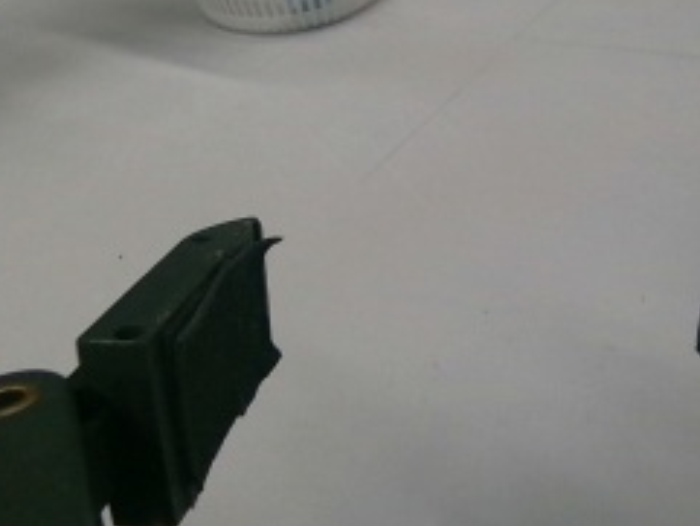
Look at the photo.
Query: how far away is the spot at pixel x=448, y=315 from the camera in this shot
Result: About 18.8 cm
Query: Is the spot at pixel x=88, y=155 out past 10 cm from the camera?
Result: Yes
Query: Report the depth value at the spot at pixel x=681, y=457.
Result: About 14.0 cm
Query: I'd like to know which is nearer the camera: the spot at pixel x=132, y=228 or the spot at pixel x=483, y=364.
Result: The spot at pixel x=483, y=364
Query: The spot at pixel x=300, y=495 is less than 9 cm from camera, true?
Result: No
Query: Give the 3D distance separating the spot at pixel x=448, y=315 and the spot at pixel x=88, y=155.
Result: About 20.4 cm
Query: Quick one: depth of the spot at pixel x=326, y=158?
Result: About 26.6 cm
